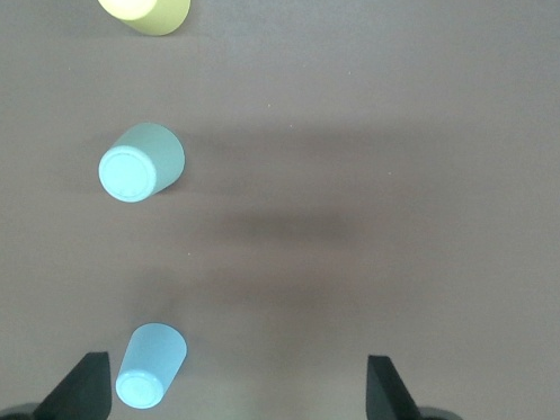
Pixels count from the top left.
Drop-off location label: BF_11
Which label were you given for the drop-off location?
The drop-off location label is BF_11.
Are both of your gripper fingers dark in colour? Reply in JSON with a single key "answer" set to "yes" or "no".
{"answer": "yes"}
Report the depth value at the spot at (554, 293).
The spot at (554, 293) sits 54.3 cm from the camera.
Check: the blue cup seen at (152, 365) nearer than 20 cm to camera?
no
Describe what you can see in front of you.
I see three cups in a rough column on the left side of a plain grey-brown surface: a yellow-green one cut off at the top, a pale teal one below it, and a light blue one near the bottom. Soft shadows fall across the middle of the surface, and the tips of my gripper show at the bottom.
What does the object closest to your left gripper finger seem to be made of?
Smooth plastic
how far away is the green cup seen at (140, 159) from the camera in this shot
The green cup seen at (140, 159) sits 40.5 cm from the camera.
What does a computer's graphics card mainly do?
It processes and produces the images that are shown on a screen.
